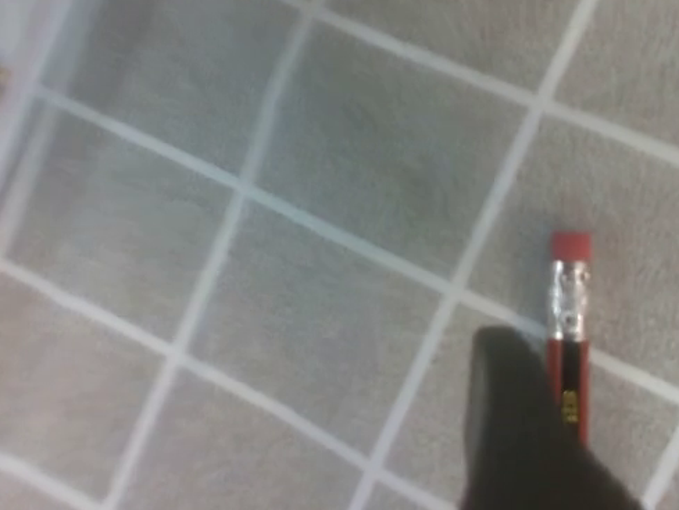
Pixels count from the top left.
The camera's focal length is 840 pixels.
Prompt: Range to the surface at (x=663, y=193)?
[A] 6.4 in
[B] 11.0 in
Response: [A]

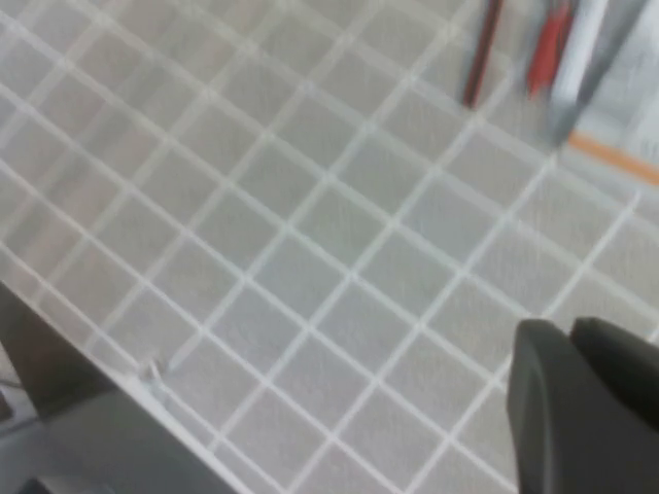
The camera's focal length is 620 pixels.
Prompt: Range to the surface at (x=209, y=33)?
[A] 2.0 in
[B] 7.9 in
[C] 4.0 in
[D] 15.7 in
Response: [D]

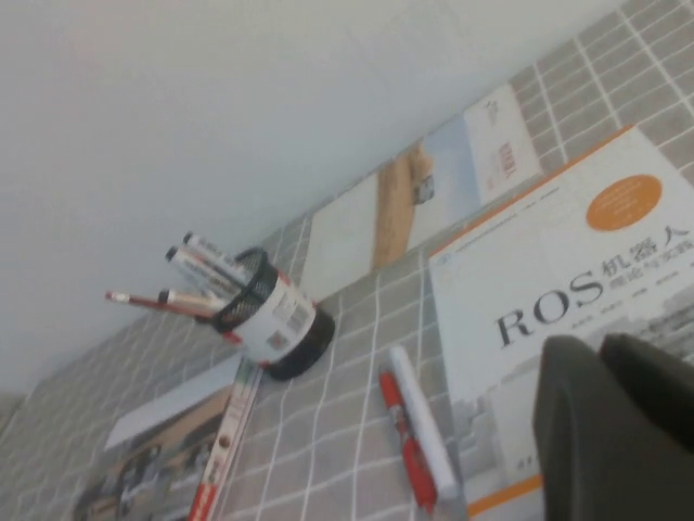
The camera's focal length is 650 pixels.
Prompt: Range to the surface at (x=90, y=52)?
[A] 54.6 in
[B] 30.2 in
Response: [B]

